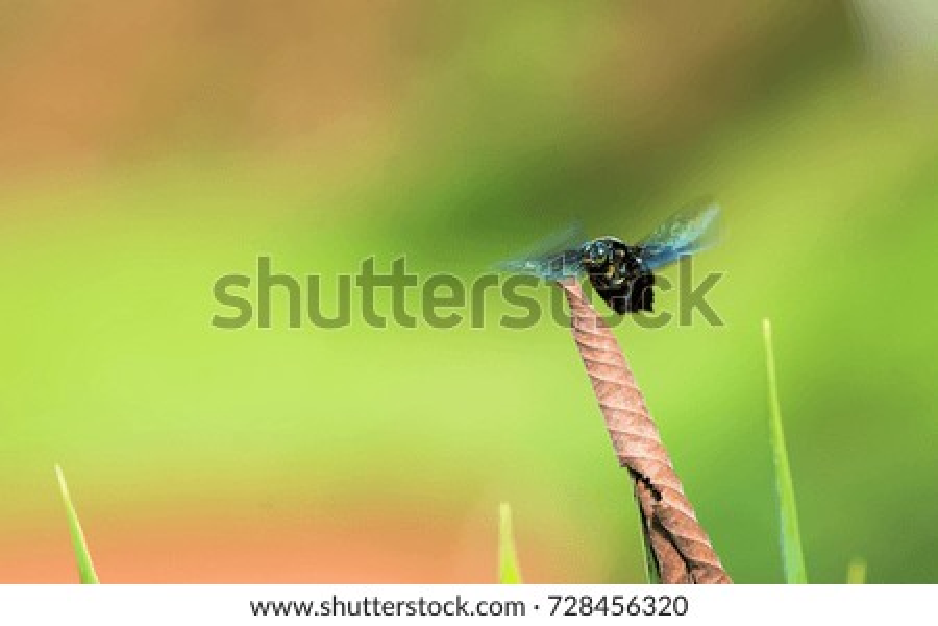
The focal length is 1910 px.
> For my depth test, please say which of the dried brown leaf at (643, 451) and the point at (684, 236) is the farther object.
the point at (684, 236)
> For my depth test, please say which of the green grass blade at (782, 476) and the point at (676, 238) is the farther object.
the point at (676, 238)
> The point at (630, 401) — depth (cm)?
about 38.3 cm
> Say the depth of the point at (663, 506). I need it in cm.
about 38.3 cm
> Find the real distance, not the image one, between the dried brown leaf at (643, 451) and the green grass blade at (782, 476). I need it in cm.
about 2.8 cm
